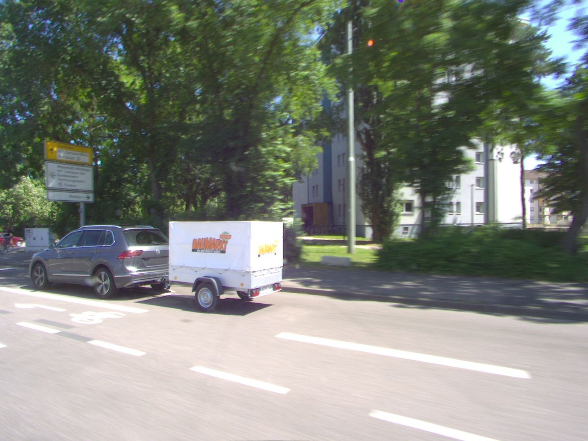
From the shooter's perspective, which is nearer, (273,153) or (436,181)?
(436,181)

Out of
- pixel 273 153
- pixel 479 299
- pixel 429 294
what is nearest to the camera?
pixel 479 299

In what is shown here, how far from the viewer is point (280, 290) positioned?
698 centimetres

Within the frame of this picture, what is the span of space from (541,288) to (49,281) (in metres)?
11.9

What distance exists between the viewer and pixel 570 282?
30.5ft

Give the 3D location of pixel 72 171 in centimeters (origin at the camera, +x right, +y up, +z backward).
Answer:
(-1100, 237, -1735)

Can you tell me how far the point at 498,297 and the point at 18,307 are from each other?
9750mm

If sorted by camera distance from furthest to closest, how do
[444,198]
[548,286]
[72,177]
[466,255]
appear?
[72,177], [444,198], [466,255], [548,286]

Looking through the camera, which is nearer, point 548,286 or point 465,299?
point 465,299

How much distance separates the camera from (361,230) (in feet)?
119

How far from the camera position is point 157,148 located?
1854 cm

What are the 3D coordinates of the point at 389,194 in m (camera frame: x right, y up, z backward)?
(7.23, 1.86, -28.03)

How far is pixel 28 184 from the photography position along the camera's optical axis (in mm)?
53303

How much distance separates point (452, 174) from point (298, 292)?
5525mm

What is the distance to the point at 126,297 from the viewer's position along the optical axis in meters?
8.09

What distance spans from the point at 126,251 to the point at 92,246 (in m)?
1.29

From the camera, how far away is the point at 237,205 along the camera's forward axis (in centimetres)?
1574

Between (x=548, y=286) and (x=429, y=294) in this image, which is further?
(x=548, y=286)

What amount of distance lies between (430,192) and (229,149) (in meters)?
8.66

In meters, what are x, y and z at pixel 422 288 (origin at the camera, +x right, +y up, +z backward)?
(3.03, -1.55, -8.73)

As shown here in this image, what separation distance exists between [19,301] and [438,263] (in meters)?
10.7

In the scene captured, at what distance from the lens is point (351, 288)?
29.1 ft

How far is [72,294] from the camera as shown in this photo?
8.31 meters
